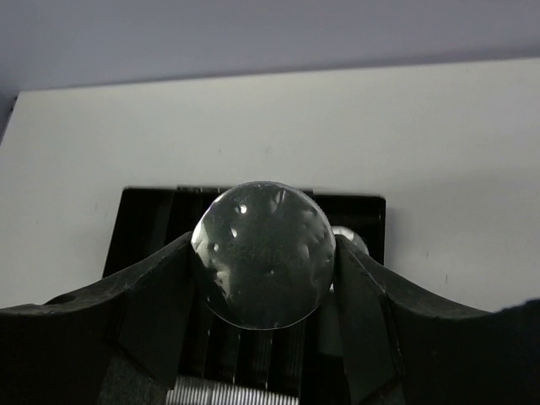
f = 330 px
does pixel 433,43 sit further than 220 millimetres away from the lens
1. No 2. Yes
2.
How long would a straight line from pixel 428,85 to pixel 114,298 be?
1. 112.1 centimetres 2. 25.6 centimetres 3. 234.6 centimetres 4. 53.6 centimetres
4.
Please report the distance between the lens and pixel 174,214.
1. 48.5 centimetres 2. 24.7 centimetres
1.
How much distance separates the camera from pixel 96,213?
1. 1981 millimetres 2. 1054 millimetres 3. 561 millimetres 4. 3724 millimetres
3.
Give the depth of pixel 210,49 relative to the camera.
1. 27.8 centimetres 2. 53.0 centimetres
2.
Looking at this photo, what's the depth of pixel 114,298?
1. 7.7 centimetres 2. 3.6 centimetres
1.
